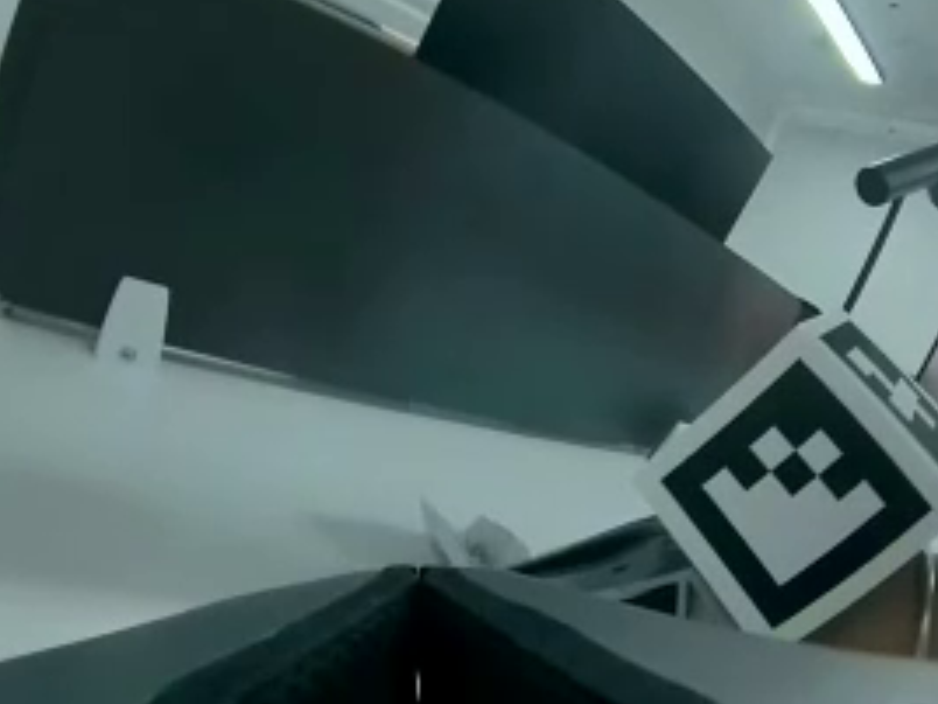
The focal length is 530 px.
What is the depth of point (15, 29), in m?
0.258
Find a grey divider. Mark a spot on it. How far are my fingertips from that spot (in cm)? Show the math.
Where the fingertips would meet: pixel (451, 551), depth ≈ 11.0 cm
Grey divider: pixel (344, 222), depth ≈ 35.4 cm
Ahead = object depth - fingertip depth = 35.4 - 11.0 = 24.4 cm
Right of the fingertips ≈ -5.6 cm
Down from the fingertips ≈ -11.3 cm
Straight-line distance = √(ahead² + right² + down²) = √(24.4² + (-5.6)² + (-11.3)²) = 27.5 cm
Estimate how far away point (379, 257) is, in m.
0.374
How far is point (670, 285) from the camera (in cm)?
49.2
